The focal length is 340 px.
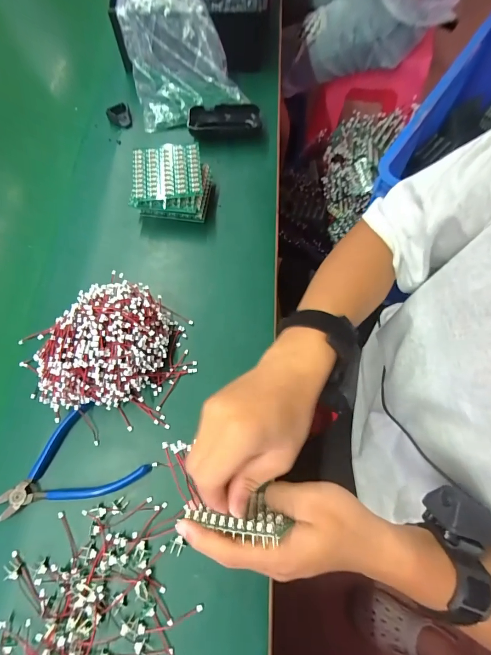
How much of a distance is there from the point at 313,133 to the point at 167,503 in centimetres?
153.3

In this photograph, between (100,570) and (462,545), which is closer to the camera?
(462,545)

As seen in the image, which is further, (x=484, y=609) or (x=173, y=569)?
(x=173, y=569)

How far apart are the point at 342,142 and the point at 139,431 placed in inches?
36.25

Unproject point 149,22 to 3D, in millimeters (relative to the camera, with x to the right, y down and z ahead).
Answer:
(-143, -454, 500)

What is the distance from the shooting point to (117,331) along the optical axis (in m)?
0.34

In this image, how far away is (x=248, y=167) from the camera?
0.52m

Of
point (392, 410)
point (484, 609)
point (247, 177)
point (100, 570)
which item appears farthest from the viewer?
point (247, 177)

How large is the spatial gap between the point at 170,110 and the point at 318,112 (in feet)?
3.35

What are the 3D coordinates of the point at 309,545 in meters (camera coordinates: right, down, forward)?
(0.044, 0.150, 0.232)

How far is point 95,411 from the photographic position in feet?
1.21

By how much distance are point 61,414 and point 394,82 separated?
135.1 cm

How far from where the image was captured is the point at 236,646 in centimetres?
29.7

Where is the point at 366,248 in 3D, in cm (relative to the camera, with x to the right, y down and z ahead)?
(12.6, -8.3, 35.0)

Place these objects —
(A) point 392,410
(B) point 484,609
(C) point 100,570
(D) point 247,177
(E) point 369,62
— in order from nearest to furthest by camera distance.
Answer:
(B) point 484,609 → (C) point 100,570 → (A) point 392,410 → (D) point 247,177 → (E) point 369,62

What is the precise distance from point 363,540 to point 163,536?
0.19 metres

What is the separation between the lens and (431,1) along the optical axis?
2.927 feet

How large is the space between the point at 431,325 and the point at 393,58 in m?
1.13

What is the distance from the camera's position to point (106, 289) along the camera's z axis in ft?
1.18

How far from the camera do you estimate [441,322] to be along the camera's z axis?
30.8 centimetres

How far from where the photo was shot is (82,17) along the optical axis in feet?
3.51

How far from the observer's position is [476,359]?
10.61 inches

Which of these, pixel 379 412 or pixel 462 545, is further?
pixel 379 412
